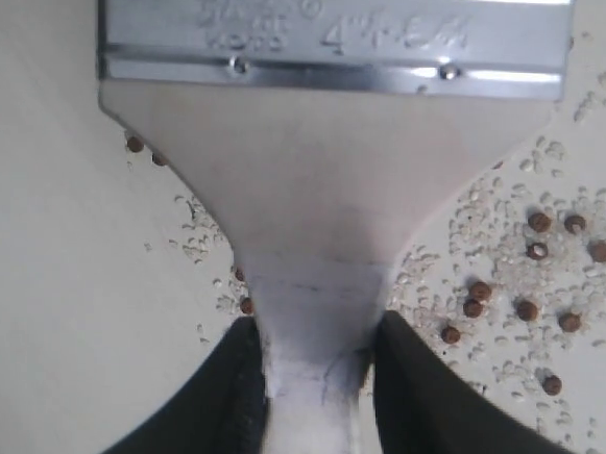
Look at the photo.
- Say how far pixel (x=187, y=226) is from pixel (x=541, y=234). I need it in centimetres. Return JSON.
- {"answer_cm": 16.1}
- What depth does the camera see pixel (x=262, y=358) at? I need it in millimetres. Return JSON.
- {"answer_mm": 112}
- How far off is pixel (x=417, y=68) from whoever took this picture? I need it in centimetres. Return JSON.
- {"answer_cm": 9.6}
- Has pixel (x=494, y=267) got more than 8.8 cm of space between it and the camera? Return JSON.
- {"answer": true}
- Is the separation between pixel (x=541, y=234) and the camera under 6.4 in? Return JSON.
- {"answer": false}
